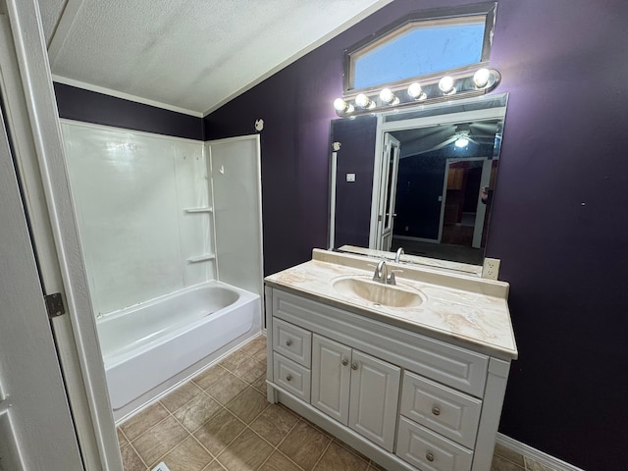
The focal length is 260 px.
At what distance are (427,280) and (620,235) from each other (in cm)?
80

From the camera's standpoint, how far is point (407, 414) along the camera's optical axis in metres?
1.15

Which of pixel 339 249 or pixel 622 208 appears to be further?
pixel 339 249

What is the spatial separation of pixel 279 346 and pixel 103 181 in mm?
1859

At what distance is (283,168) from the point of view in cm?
212

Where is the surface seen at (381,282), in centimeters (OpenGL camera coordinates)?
(40, -28, -153)

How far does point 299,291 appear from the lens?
1.40m

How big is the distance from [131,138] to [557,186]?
9.31 feet

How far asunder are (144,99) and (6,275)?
206 centimetres

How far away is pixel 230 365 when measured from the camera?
82.2 inches

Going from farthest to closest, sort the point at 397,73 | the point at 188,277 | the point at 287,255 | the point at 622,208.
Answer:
the point at 188,277 → the point at 287,255 → the point at 397,73 → the point at 622,208

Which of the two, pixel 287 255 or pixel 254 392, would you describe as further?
pixel 287 255

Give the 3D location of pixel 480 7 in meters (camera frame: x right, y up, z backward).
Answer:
(0.79, 1.09, -1.24)

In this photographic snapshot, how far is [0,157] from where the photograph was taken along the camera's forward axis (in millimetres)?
606

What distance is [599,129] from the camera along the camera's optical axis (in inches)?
42.3

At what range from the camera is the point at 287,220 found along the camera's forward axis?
2184mm

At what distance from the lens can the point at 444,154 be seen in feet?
4.77

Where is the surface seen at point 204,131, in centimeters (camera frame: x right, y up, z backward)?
(-110, 104, -261)

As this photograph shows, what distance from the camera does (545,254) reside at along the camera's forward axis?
4.08 ft

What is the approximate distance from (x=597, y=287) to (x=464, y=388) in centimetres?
77

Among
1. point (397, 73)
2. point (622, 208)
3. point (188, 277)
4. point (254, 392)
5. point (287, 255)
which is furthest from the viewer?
point (188, 277)

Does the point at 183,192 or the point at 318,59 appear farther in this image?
the point at 183,192

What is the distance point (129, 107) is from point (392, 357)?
2599 millimetres
